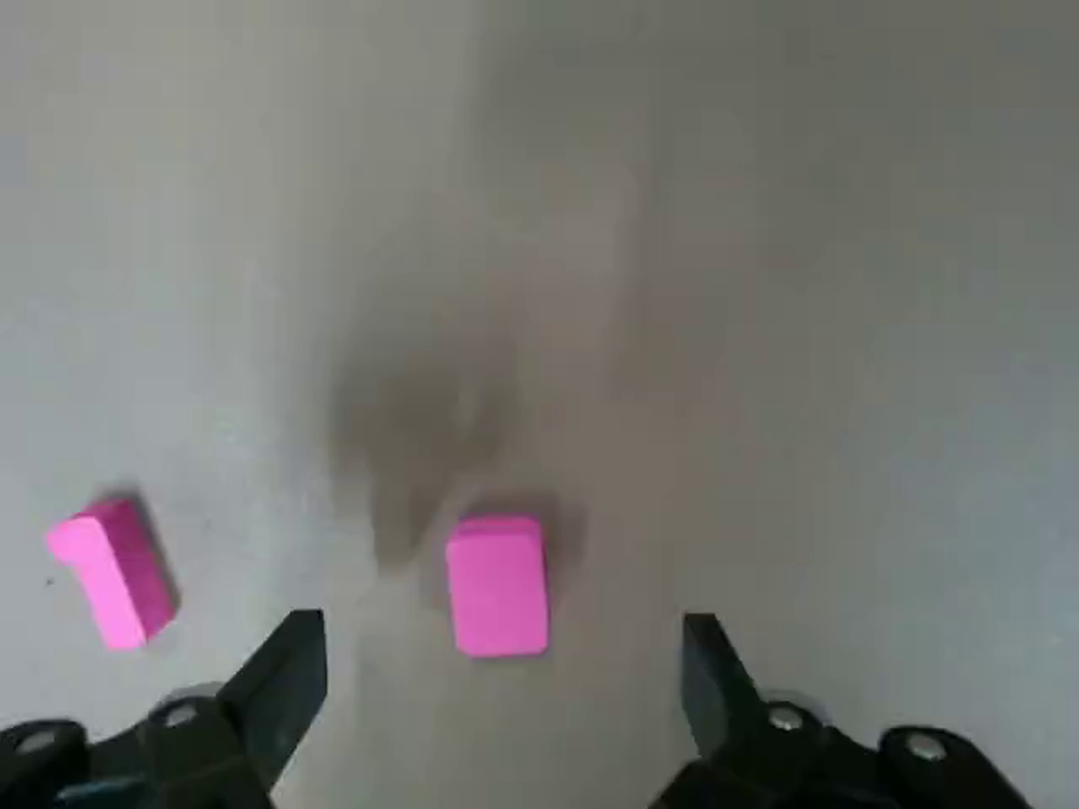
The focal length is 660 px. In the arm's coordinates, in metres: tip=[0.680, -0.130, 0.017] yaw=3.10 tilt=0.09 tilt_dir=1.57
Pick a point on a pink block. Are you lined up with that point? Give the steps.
Pink block: pixel (103, 540)
Spot straight below the gripper: (509, 609)
Gap right in the image ≈ -0.102 m
Gap up in the image ≈ 0.018 m
Image right, in the arm's axes = (cos(yaw), sin(yaw)) = (cos(3.10), sin(3.10)) = (-0.999, 0.042)
Image up, in the arm's axes = (-sin(yaw), cos(yaw)) = (-0.042, -0.999)
Move = gap right × image right + gap up × image up = -0.102 × (-0.999, 0.042) + 0.018 × (-0.042, -0.999) = (0.101, -0.022) m
Goal = tip + move = (0.680, -0.130) + (0.101, -0.022) = (0.781, -0.152) m
Length of the move = √(0.101² + (-0.022)²) = 0.103 m
Lined up (within 0.02 m)? 0.103 ≥ 0.02, so no
